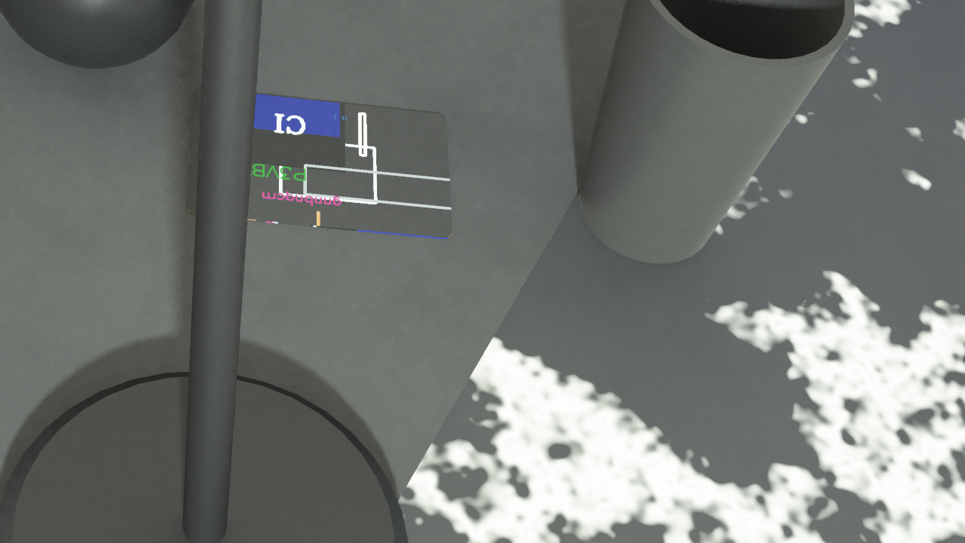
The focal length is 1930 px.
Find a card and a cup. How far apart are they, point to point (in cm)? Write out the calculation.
Card: at (343, 167), depth ≈ 63.5 cm
Cup: at (696, 113), depth ≈ 57.3 cm
Offset across the image ≈ 11.0 cm
Depth offset = 63.5 - 57.3 = 6.2 cm
Distance = √(offset across the image² + depth offset²) = √(11.0² + 6.2²) = 12.6 cm
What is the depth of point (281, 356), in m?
0.586
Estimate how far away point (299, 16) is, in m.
0.674
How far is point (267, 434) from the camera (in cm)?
54.7
